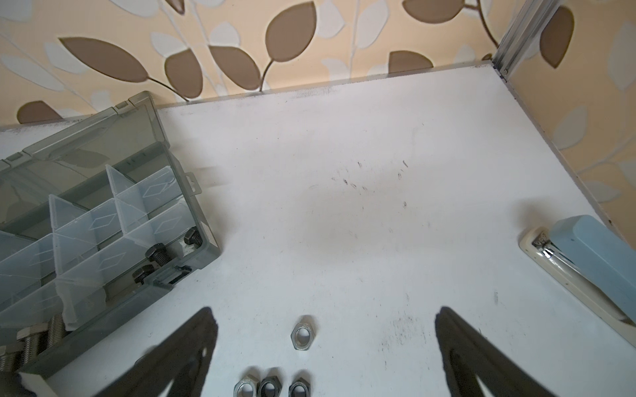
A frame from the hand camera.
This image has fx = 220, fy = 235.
Need depth of pixel column 549, row 214 from the camera. Answer: 30 centimetres
Say how far pixel column 295, row 258 is from pixel column 344, row 312. Answer: 9 centimetres
I'd like to know which is nearer the camera: pixel column 410, row 16 or pixel column 524, row 221. Answer: pixel column 524, row 221
What is the distance between the camera and pixel column 344, row 312? Answer: 27 centimetres
